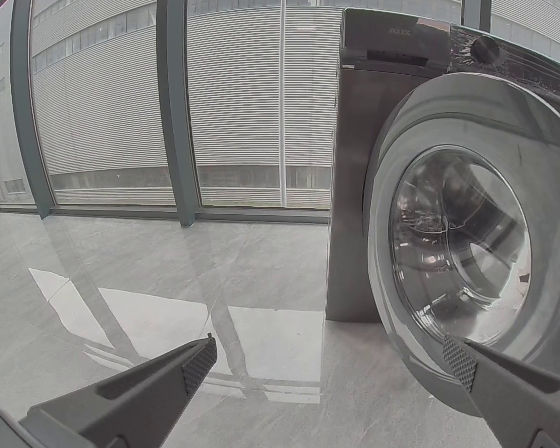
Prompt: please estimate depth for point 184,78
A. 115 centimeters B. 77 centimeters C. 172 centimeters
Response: A

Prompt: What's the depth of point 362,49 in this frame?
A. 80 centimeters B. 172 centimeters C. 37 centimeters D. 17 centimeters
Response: C

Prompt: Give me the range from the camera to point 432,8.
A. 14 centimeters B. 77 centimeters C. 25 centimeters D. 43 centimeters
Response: B

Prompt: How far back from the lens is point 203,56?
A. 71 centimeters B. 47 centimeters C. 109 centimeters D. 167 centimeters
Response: C

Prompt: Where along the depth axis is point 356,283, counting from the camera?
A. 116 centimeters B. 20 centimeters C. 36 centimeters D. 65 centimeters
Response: D

